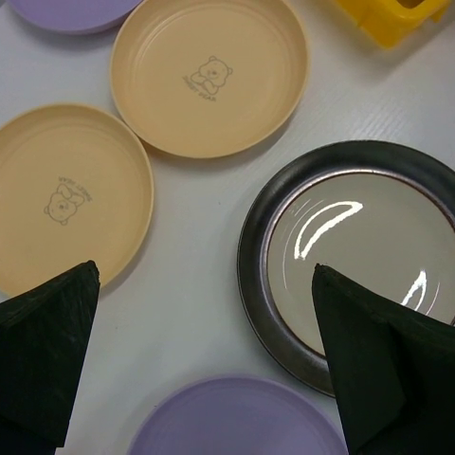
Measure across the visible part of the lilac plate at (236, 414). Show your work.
True size ≈ 14.7 cm
Opposite edges: (150, 415), (324, 415)
Size in the image = 324 - 150 = 174 px
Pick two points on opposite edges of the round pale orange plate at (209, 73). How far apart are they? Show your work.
True size ≈ 19.5 cm
Opposite edges: (111, 79), (306, 79)
Size in the image = 306 - 111 = 195 px
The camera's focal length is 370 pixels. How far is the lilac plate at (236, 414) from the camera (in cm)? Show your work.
Distance from the camera = focal length * true size / size in the image = 370 * 14.7 / 174 = 31.3 cm
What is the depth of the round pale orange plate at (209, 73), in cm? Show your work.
Distance from the camera = focal length * true size / size in the image = 370 * 19.5 / 195 = 37.0 cm
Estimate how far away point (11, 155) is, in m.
0.387
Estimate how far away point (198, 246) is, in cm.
35.8
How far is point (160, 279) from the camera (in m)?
0.357
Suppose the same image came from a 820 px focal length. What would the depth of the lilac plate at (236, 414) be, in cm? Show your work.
Distance from the camera = focal length * true size / size in the image = 820 * 14.7 / 174 = 69.3 cm
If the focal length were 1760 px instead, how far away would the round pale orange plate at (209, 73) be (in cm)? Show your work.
Distance from the camera = focal length * true size / size in the image = 1760 * 19.5 / 195 = 176.0 cm
